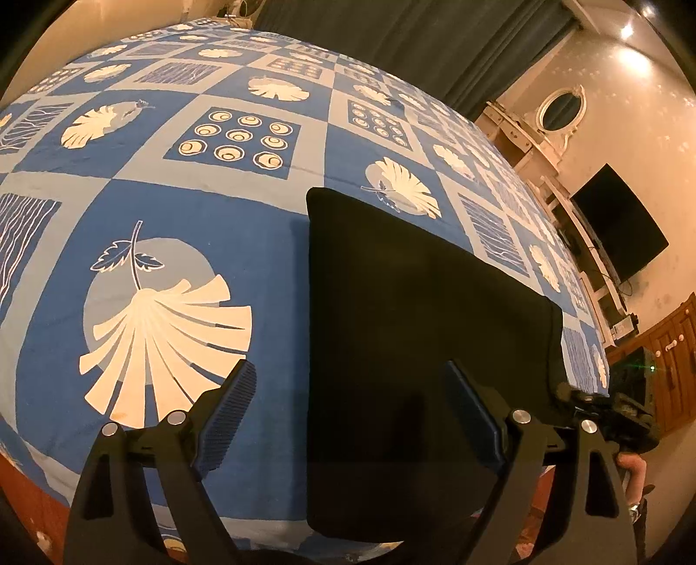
How far into the scene is the spot at (200, 155), counting from the camera? Give it in centimeters. Digits only.
=> 22.3
Tell me which of the spot at (341, 110) and the spot at (140, 409) sits nearer to the lens.
=> spot at (140, 409)
Compute the depth of the spot at (355, 342) in camera coordinates. Give it in centimeters. Digits only.
=> 15.1
